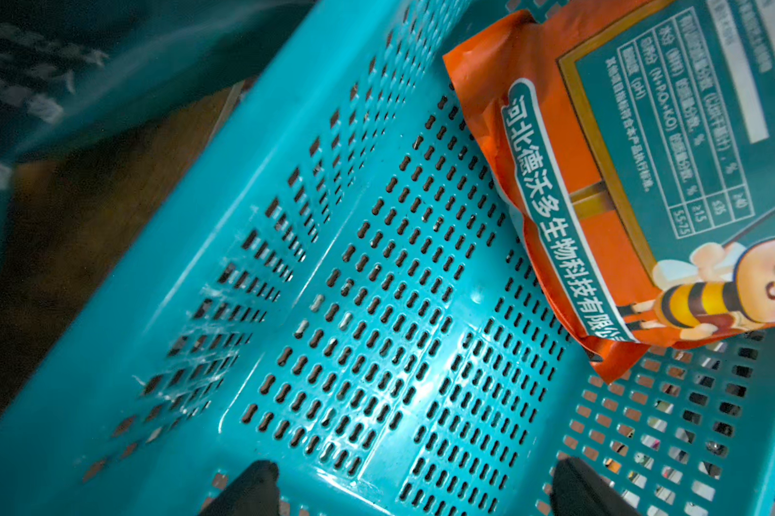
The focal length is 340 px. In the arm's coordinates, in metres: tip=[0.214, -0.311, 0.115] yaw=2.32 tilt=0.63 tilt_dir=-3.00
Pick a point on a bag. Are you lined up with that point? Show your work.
Bag: at (685, 166)
Where the gripper would land if it went straight down: (339, 390)
Offset right in the picture ~ 0.109 m
Offset up in the picture ~ 0.092 m
Picture right, in the arm's axes = (cos(yaw), sin(yaw)) = (cos(2.32), sin(2.32)) = (-0.681, 0.732)
Picture up, in the arm's axes = (-sin(yaw), cos(yaw)) = (-0.732, -0.681)
Move = offset right * picture right + offset up * picture up = 0.109 * (-0.681, 0.732) + 0.092 * (-0.732, -0.681) = (-0.142, 0.017) m
New position = tip + move = (0.214, -0.311) + (-0.142, 0.017) = (0.072, -0.294) m
Length of the move = sqrt((-0.142)**2 + 0.017**2) = 0.143 m
Lined up (within 0.02 m)? 0.143 >= 0.02, so no
